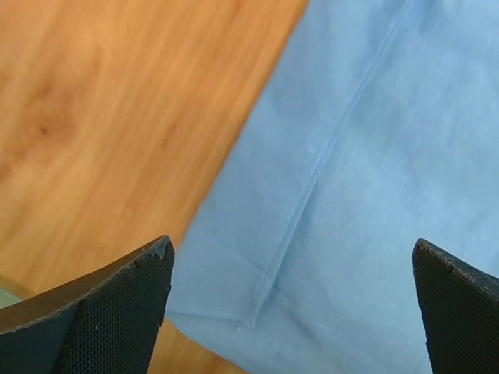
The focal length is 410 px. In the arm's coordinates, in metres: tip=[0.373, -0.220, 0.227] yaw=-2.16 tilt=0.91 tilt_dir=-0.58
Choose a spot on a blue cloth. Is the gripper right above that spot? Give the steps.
Blue cloth: pixel (472, 117)
Where the gripper would land: (297, 227)
Gap right in the picture ≈ 0.159 m
Gap up in the picture ≈ 0.102 m
Picture right, in the arm's axes = (cos(yaw), sin(yaw)) = (cos(-2.16), sin(-2.16)) = (-0.556, -0.831)
Picture up, in the arm's axes = (-sin(yaw), cos(yaw)) = (0.831, -0.556)
Move = gap right × picture right + gap up × picture up = 0.159 × (-0.556, -0.831) + 0.102 × (0.831, -0.556) = (-0.004, -0.189) m
Goal = tip + move = (0.373, -0.220) + (-0.004, -0.189) = (0.369, -0.409) m
Distance to move = √((-0.004)² + (-0.189)²) = 0.189 m
Lined up (within 0.02 m)? 0.189 ≥ 0.02, so no
